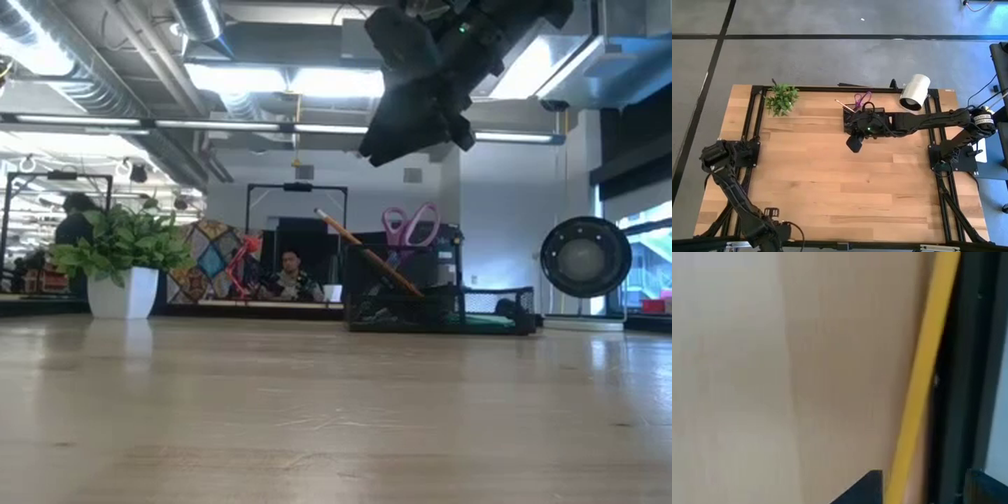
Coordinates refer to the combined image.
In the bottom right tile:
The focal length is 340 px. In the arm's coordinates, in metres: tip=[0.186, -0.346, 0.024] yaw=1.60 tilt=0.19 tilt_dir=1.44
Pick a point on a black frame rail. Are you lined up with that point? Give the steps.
Black frame rail: pixel (966, 359)
Where the gripper would land: (902, 461)
Error right in the image: about 0.023 m
Error up in the image: about 0.036 m
Image right, in the arm's axes = (cos(yaw), sin(yaw)) = (cos(1.60), sin(1.60)) = (-0.029, 1.000)
Image up, in the arm's axes = (-sin(yaw), cos(yaw)) = (-1.000, -0.029)
Move = error right * image right + error up * image up = 0.023 * (-0.029, 1.000) + 0.036 * (-1.000, -0.029) = (-0.037, 0.022) m
New position = tip + move = (0.186, -0.346) + (-0.037, 0.022) = (0.149, -0.324) m
Distance to move = sqrt((-0.037)^2 + 0.022^2) = 0.043 m
Lined up (within 0.02 m)? 0.043 >= 0.02, so no
